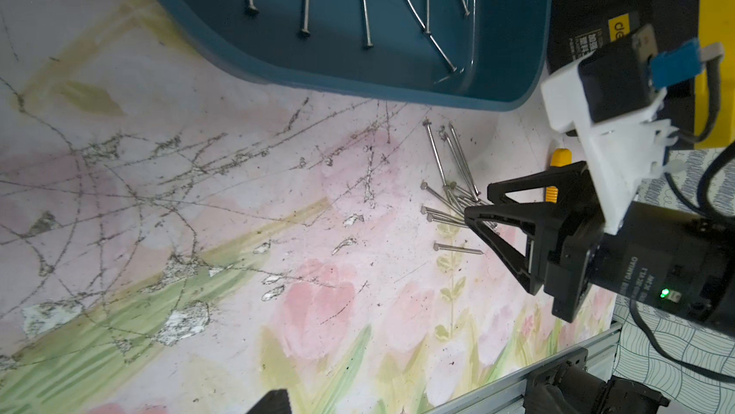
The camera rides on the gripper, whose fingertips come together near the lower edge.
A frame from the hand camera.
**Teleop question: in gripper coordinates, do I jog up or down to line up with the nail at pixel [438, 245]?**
down

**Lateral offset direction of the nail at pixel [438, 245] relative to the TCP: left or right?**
right

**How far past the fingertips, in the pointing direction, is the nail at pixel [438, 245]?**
0.188 metres

